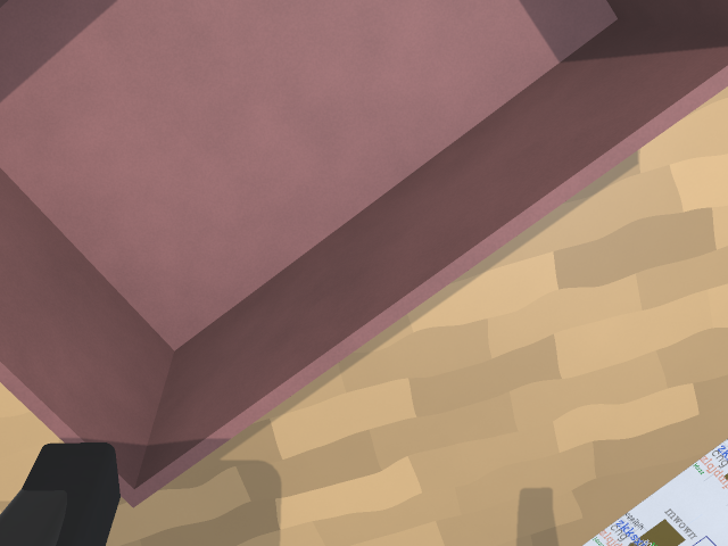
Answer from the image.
[request] Distance of the bin near column 231, row 178 from the lens? Measure in metres. A rough figure will do. Leave out the unit.
[reply] 0.28
[request] What's the distance from my viewpoint to point column 96, row 145? Measure in metres. A rough figure will do. Leave out the unit.
[reply] 0.28
[request] Compute the norm of the vector from point column 647, row 122 to the bin near column 231, row 178. Measure in metres. A rough figure will do. Leave out the unit.
[reply] 0.14
[request] Point column 647, row 122 vs point column 552, row 71, which is nearer the lens?
[reply] point column 647, row 122
[request] Tell me the distance from the camera to point column 570, row 291. Measure in metres. A rough figure will do. Leave out the unit.
[reply] 0.31
